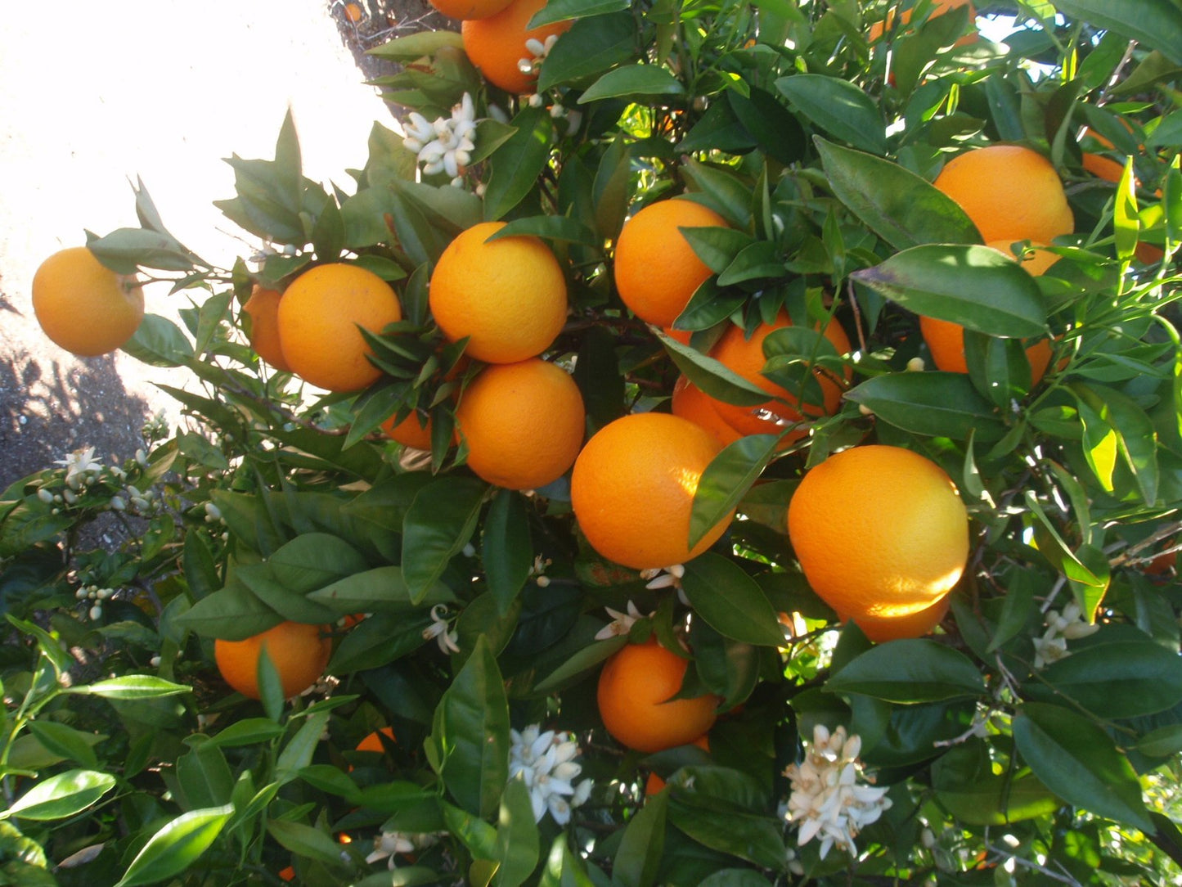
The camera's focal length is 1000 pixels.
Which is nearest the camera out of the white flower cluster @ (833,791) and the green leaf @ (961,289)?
the green leaf
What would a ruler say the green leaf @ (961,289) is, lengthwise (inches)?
about 3.2 inches
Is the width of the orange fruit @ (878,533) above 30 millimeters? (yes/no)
yes
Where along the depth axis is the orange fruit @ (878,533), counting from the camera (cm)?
about 45.3 centimeters
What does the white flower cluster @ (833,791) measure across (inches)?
about 2.0 inches
